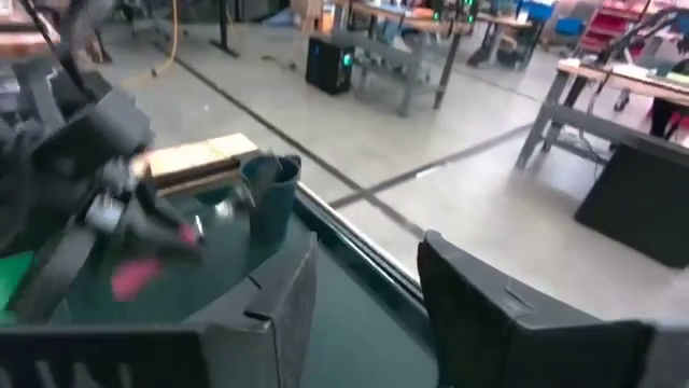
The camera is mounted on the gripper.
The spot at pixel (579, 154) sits 2.62 m from the camera.
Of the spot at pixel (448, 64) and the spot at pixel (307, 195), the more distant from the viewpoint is the spot at pixel (448, 64).
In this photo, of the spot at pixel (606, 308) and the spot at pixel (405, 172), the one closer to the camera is the spot at pixel (606, 308).
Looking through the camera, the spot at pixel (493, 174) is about 2.73 m away.
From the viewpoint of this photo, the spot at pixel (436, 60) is 3.74 m away.
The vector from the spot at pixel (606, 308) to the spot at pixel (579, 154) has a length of 1.37 m.
